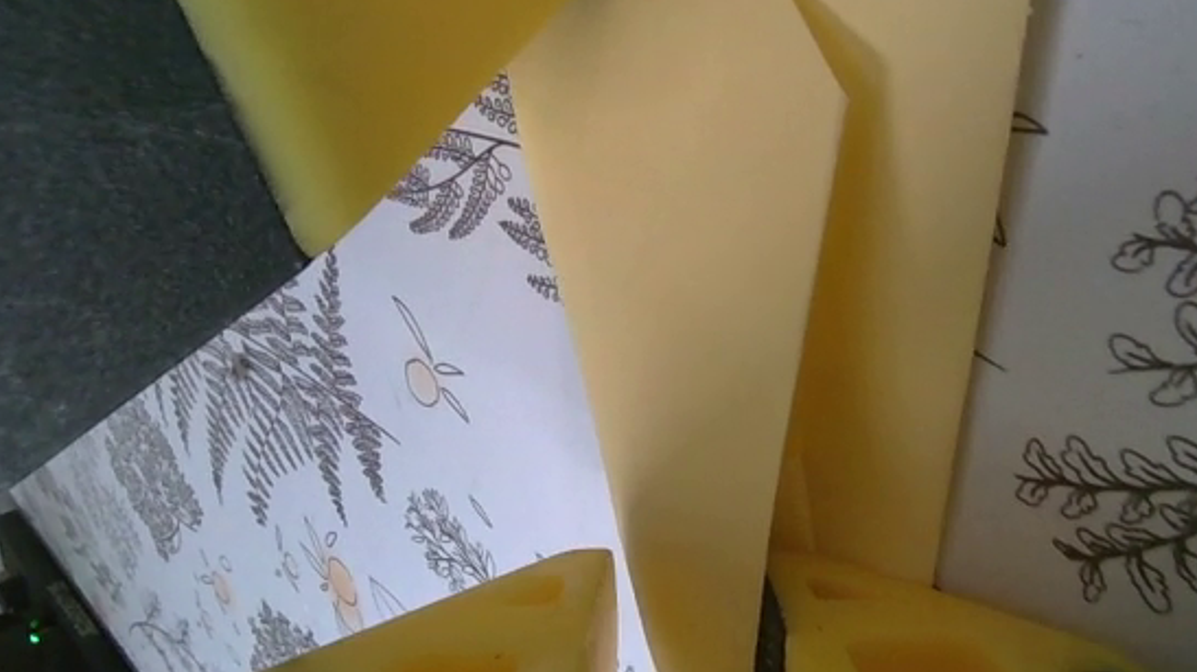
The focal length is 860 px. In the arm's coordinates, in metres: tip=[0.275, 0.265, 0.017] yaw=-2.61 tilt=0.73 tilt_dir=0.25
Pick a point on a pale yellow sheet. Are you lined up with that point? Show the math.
Pale yellow sheet: at (681, 106)
Going straight down, the gripper lands at: (686, 585)
Gap right in the image ≈ 0.000 m
Gap up in the image ≈ 0.052 m
Image right, in the arm's axes = (cos(yaw), sin(yaw)) = (cos(-2.61), sin(-2.61)) = (-0.862, -0.507)
Image up, in the arm's axes = (-sin(yaw), cos(yaw)) = (0.507, -0.862)
Move = gap right · image right + gap up · image up = 0.000 · (-0.862, -0.507) + 0.052 · (0.507, -0.862) = (0.026, -0.045) m
New position = tip + move = (0.275, 0.265) + (0.026, -0.045) = (0.301, 0.220) m
Length of the move = √(0.026² + (-0.045)²) = 0.052 m
Lined up (within 0.02 m)? 0.052 ≥ 0.02, so no
